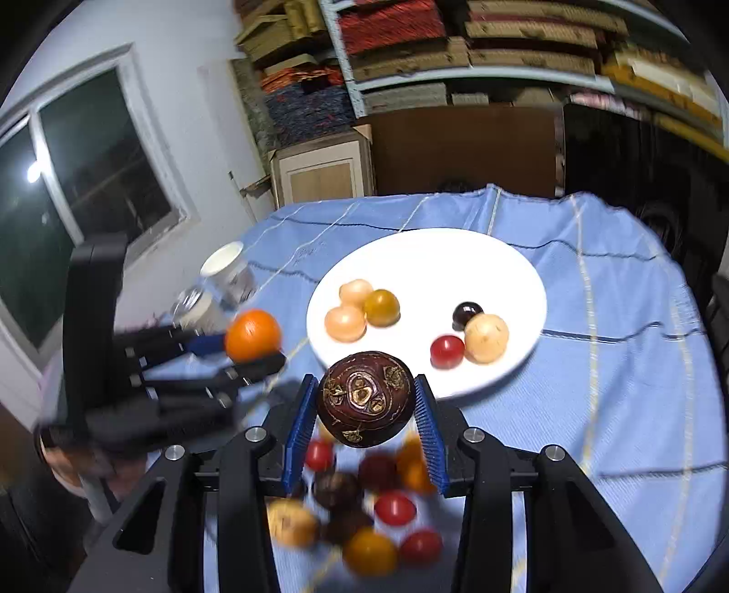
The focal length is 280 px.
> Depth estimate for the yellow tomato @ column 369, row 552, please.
Maybe 5.1 inches.
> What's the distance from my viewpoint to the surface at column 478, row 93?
Maybe 33.6 inches.
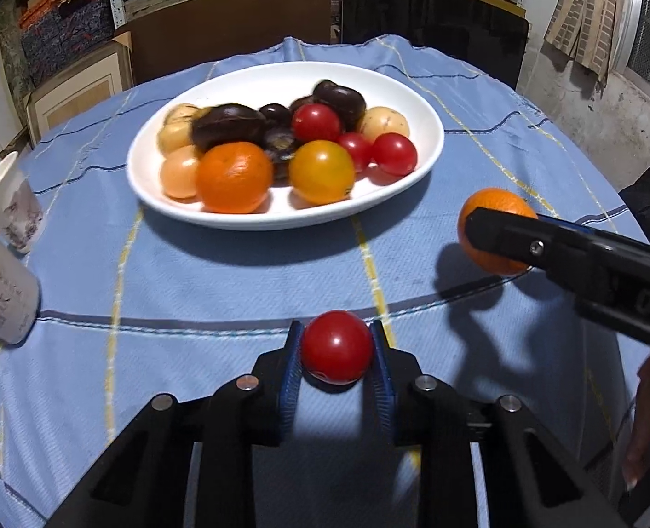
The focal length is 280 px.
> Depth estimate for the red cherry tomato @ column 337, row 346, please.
Maybe 4.0 inches.
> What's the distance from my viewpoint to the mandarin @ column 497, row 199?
Maybe 4.4 inches.
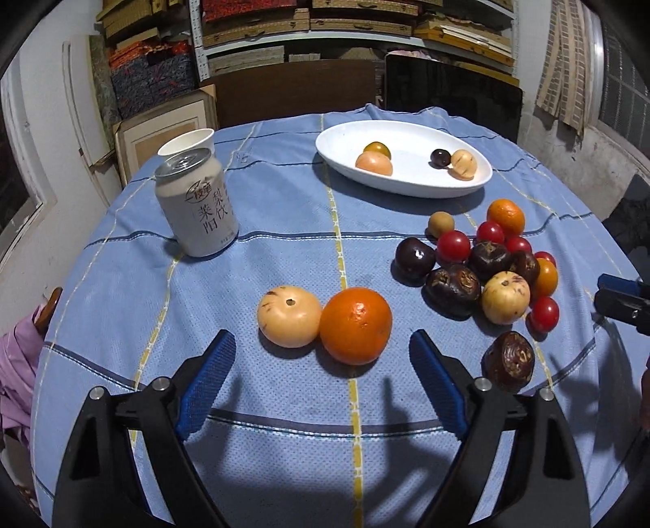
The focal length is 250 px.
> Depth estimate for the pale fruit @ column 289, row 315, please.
Maybe 5.6 inches.
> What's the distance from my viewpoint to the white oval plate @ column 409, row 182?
Maybe 9.0 inches.
